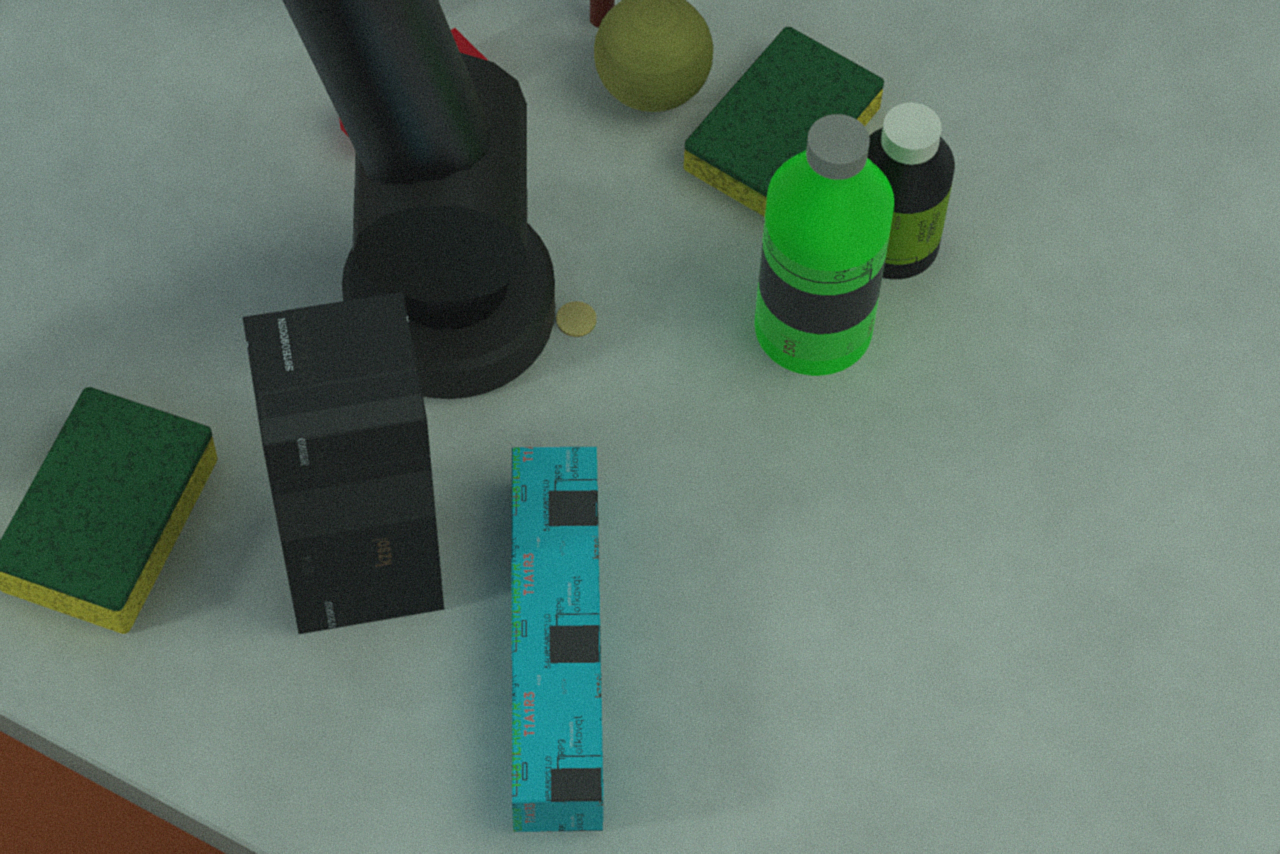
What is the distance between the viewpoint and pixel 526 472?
141.7cm

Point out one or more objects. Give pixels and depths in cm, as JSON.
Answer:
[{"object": "box", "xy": [556, 641], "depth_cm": 137.0}, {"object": "bottle", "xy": [913, 186], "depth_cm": 146.0}]

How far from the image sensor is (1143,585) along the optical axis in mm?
1434

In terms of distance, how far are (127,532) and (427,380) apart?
0.175 metres

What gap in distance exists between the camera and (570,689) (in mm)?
1357

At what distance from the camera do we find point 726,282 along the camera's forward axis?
1.524 meters

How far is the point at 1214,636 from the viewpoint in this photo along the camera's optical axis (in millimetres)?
1420

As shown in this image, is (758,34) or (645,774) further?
(758,34)

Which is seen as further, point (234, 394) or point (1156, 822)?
point (234, 394)

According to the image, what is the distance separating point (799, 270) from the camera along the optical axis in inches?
55.69

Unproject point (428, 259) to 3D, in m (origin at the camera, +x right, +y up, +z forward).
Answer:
(-0.104, 0.082, 1.383)

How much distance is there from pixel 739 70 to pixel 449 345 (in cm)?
26.3

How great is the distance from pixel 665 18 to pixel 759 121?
3.03 inches

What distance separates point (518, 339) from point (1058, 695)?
1.089 feet

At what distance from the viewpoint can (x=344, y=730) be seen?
1385mm

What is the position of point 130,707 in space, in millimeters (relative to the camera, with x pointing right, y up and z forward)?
(-252, -139, 1389)

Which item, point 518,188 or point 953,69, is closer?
point 518,188

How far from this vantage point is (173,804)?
53.70 inches
